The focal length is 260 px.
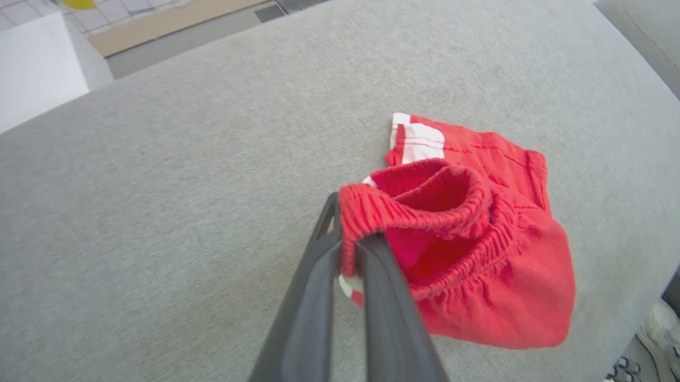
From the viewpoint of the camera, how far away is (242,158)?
214 millimetres

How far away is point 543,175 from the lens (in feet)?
0.79

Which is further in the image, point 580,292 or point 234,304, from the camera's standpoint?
point 580,292

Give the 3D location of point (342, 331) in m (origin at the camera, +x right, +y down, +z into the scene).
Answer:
(0.002, 0.108, 0.183)

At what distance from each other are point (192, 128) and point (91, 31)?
2.041 feet

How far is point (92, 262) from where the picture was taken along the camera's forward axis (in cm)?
17.6

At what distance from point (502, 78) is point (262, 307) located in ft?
1.07

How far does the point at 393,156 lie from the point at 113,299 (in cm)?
23.1

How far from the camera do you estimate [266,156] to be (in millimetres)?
217

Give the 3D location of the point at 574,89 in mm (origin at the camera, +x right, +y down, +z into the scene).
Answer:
(278, -108, 296)

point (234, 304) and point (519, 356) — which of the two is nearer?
point (234, 304)

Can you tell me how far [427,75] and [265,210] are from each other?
0.21 metres

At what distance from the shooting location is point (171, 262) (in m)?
0.18

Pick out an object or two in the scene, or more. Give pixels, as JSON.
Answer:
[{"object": "shoe", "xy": [656, 340]}]

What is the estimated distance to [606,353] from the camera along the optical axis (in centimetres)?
22.0

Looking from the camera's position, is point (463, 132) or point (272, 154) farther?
point (463, 132)

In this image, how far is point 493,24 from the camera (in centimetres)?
31.3

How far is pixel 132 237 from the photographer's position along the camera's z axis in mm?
185
